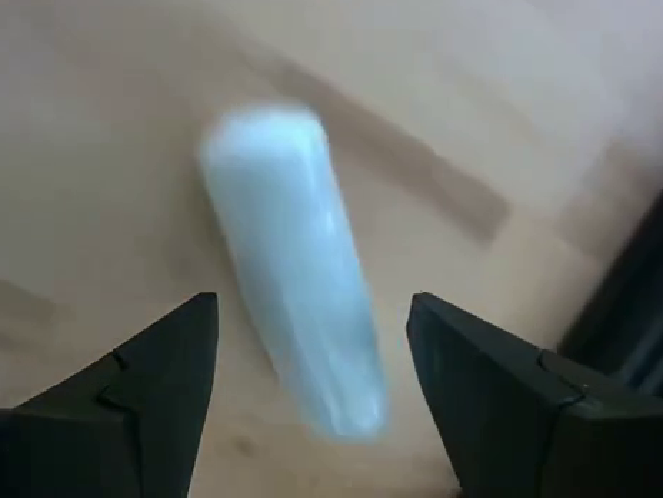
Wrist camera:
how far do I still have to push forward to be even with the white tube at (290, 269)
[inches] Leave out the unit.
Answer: 0.2
